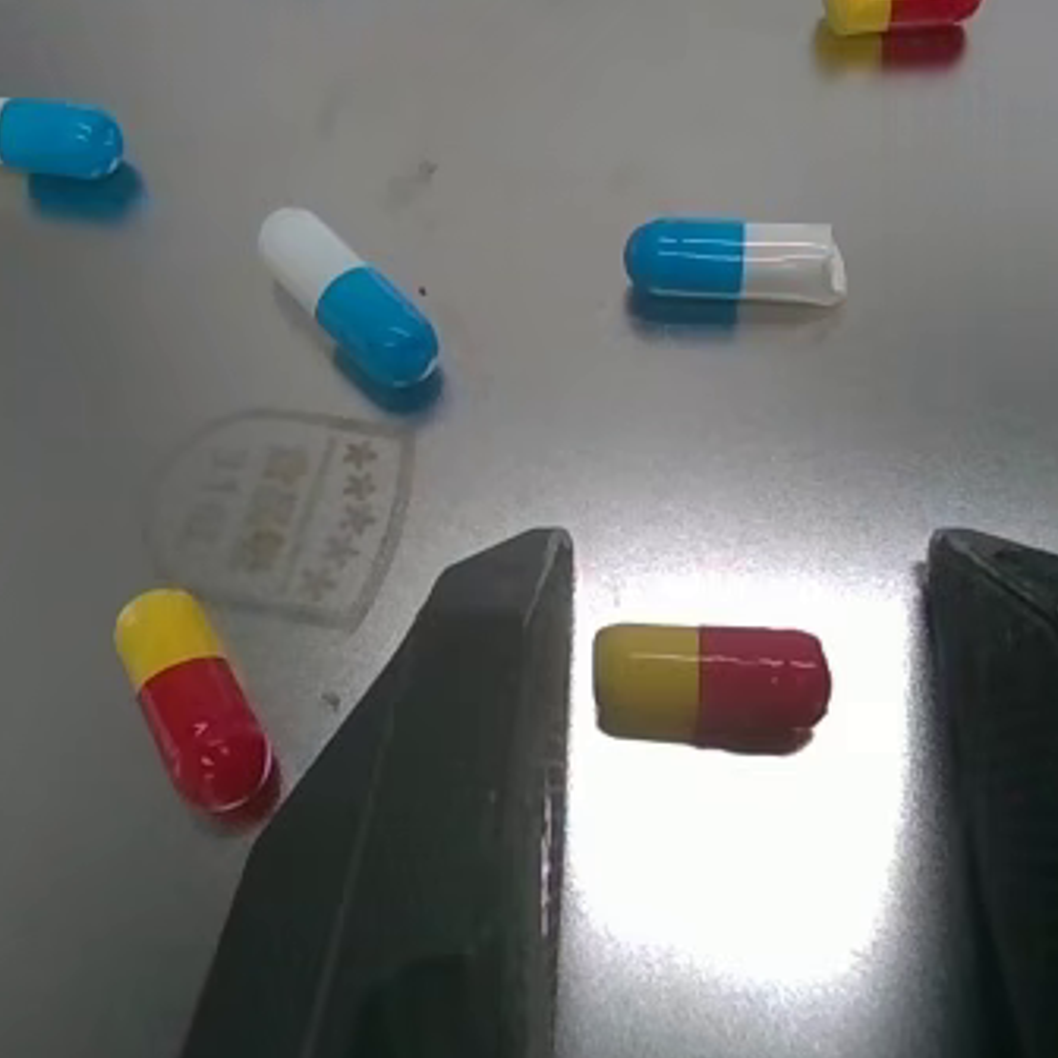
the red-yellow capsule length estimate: 1.9 cm
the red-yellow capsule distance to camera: 9.8 cm
